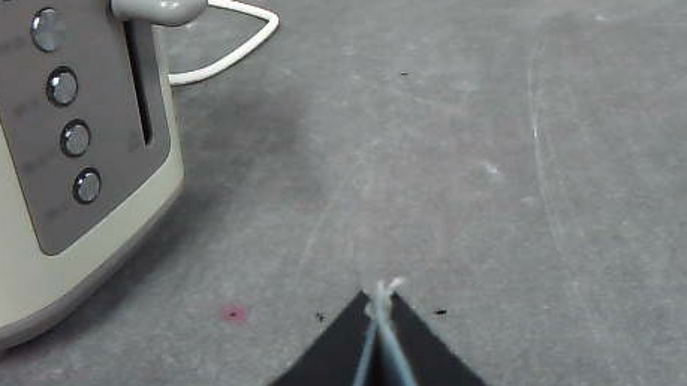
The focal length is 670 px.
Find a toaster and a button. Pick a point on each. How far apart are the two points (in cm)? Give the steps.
Toaster: pixel (42, 168), depth ~ 23.5 cm
Button: pixel (63, 83), depth ~ 23.6 cm
Difference across the image ~ 3.1 cm
Depth difference = 23.6 - 23.5 = 0.1 cm
Distance = sqrt(difference across the image**2 + depth difference**2) = sqrt(3.1**2 + 0.1**2) = 3.1 cm
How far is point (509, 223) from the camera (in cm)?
35.2
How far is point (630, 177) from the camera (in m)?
0.393
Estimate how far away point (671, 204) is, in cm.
37.1
